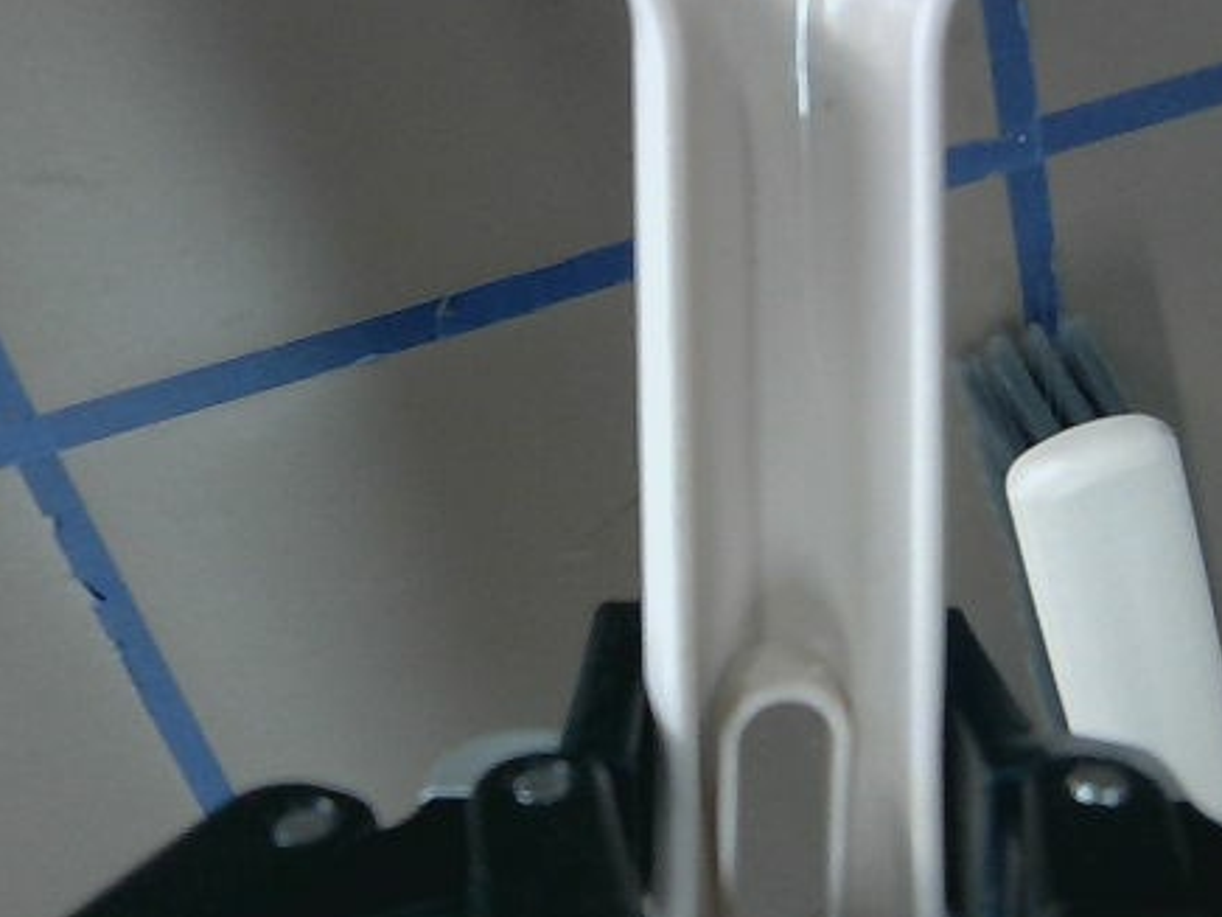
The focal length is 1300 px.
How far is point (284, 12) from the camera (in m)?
0.263
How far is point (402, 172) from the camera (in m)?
0.280
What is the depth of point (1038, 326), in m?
0.316
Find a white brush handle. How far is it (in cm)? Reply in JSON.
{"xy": [1102, 508], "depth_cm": 27.9}
